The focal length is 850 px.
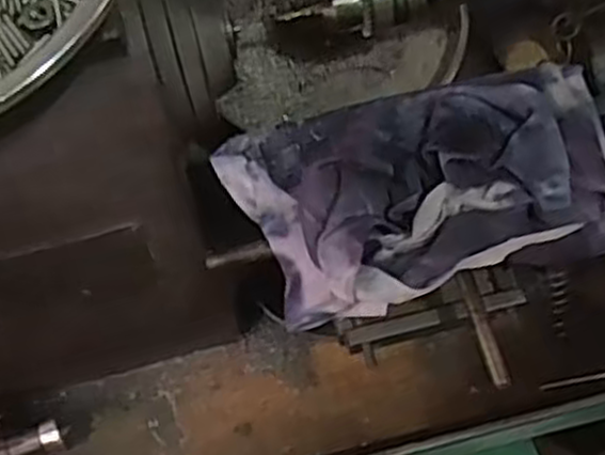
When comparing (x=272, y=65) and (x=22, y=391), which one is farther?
(x=22, y=391)

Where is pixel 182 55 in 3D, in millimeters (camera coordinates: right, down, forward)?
(-49, -71, 356)

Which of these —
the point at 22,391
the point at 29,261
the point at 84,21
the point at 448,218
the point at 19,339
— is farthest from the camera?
the point at 22,391

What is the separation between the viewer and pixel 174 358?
57.1 centimetres

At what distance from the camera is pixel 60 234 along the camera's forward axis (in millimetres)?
408

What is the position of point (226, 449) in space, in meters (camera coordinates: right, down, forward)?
(-0.049, 0.143, 0.546)

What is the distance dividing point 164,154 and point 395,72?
13.7 centimetres

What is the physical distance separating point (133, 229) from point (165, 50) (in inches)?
4.12

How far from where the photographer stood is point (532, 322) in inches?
21.81

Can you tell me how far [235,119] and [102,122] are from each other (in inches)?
3.75

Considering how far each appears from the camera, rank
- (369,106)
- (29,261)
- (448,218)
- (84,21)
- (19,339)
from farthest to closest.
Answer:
(19,339) → (29,261) → (369,106) → (448,218) → (84,21)

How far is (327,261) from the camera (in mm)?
332

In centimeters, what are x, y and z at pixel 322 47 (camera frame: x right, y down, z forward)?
(1.1, -9.5, 45.2)

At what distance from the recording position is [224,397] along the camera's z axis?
55.9 cm

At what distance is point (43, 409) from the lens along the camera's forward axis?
55.9 cm

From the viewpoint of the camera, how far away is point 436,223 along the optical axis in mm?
337

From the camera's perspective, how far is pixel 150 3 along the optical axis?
0.35m

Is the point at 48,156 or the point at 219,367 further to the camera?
the point at 219,367

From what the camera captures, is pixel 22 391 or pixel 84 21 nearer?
pixel 84 21

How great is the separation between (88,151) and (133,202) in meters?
0.04

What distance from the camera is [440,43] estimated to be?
1.497 feet

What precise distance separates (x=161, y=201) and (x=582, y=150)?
7.64 inches

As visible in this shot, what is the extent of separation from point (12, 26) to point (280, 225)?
0.13m
